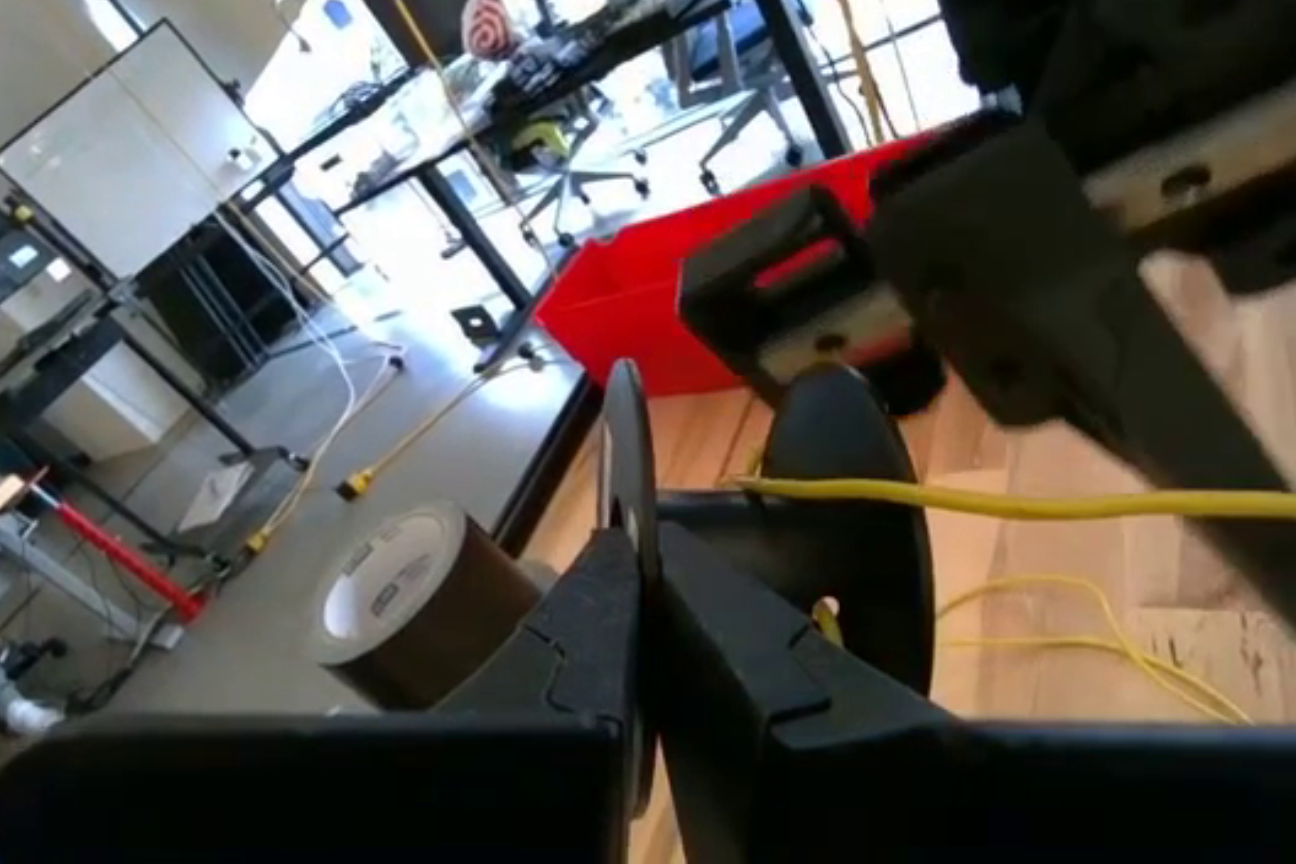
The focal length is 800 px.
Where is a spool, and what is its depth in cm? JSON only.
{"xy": [425, 597], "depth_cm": 37.5}
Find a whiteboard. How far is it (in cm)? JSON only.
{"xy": [121, 163], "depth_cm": 364.4}
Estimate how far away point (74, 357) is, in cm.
289.5
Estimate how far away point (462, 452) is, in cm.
266.5
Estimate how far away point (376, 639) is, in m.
0.37
